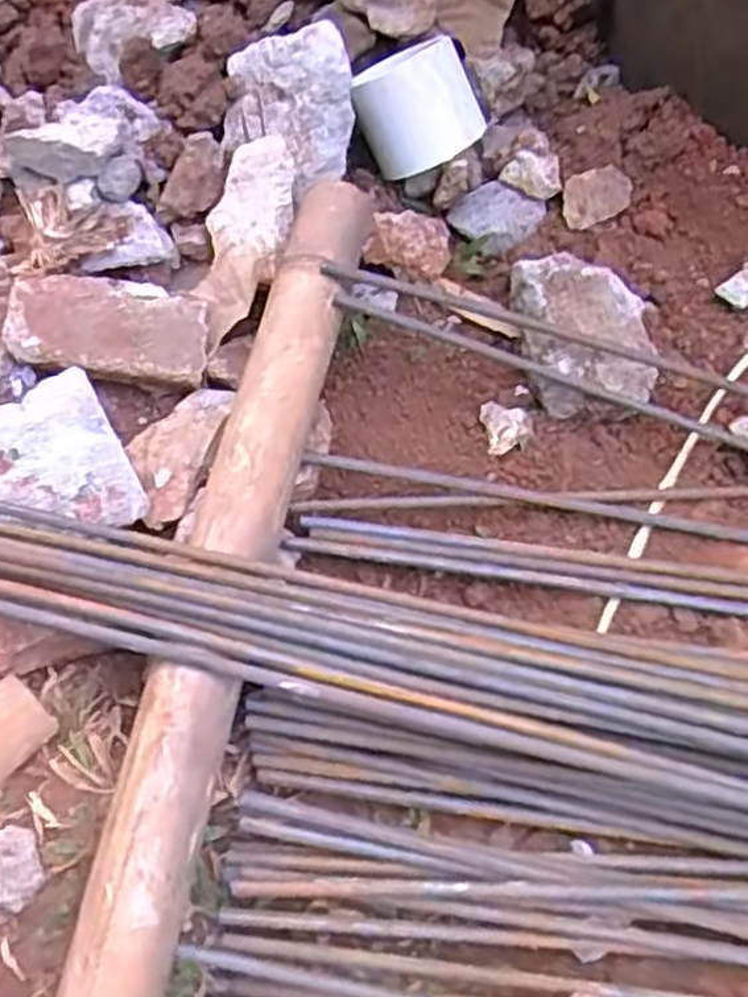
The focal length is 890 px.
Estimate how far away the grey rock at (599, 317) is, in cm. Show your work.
Edge pixels: (565, 252), (598, 411)
Physical size ≈ 11.0 cm
Size in pixels = sqrt((598 - 565)^2 + (411 - 252)^2) = 162 px
Depth = focal length * physical size / size in pixels = 890 * 11.0 / 162 = 60.4 cm
